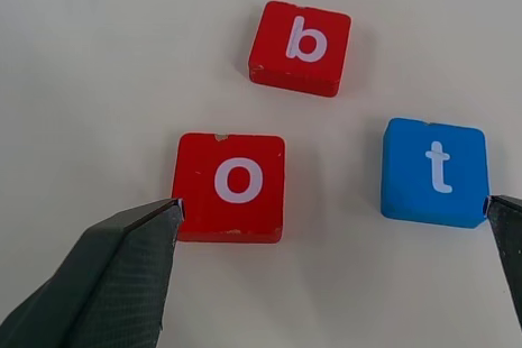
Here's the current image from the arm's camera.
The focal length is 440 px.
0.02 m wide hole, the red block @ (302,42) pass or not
no

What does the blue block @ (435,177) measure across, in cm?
3.3 cm wide.

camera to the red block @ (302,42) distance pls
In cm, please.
That's 16.0 cm.

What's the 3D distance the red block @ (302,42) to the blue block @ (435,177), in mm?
Roughly 68 mm.

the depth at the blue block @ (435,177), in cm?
Roughly 14.0 cm from the viewpoint.

